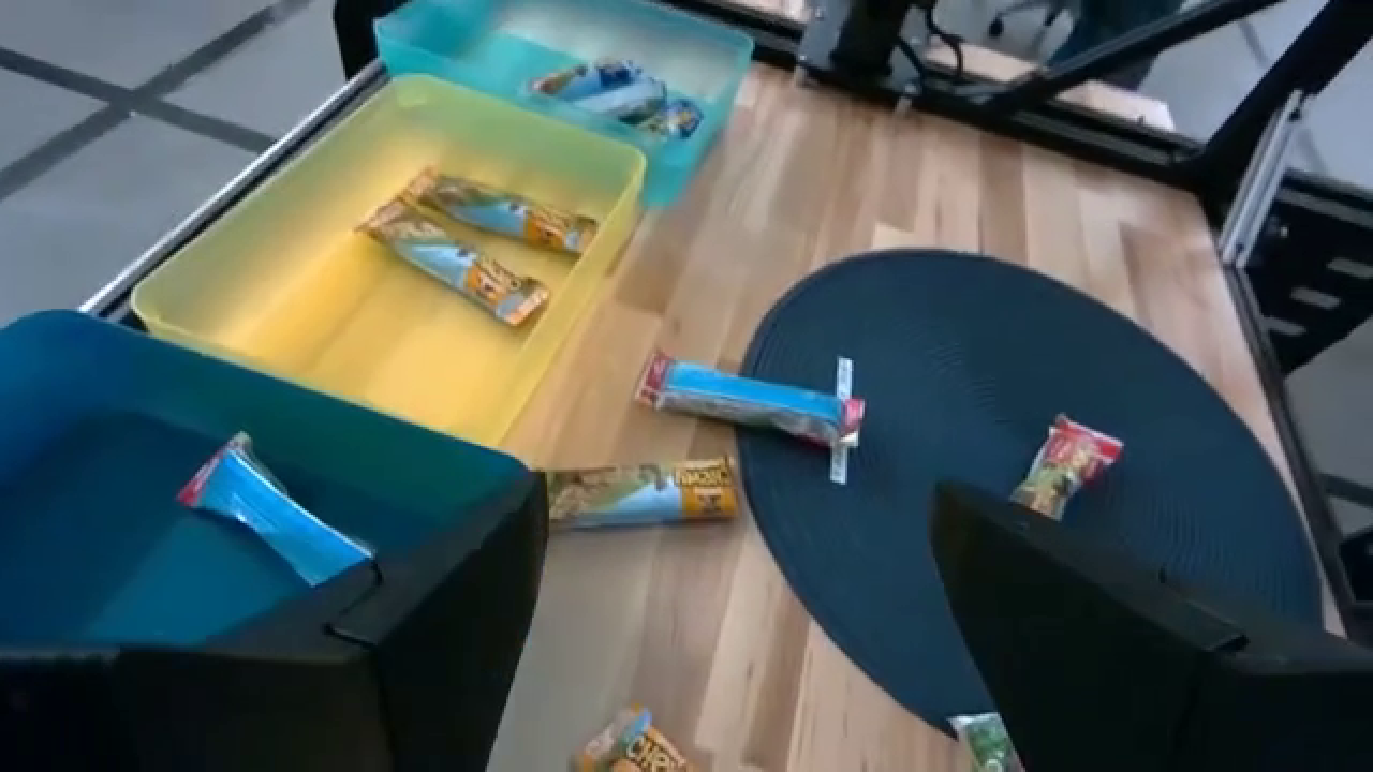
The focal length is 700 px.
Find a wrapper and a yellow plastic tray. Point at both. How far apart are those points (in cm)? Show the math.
Wrapper: pixel (683, 387), depth: about 41.8 cm
Yellow plastic tray: pixel (284, 292), depth: about 42.8 cm
Gap in the image plane: about 25.5 cm
Depth gap = 42.8 - 41.8 = 1.0 cm
Distance = sqrt(gap in the image plane^2 + depth gap^2) = sqrt(25.5^2 + 1.0^2) = 25.5 cm
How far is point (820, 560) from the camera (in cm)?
38.3
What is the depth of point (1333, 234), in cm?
68.2
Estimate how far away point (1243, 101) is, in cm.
63.1
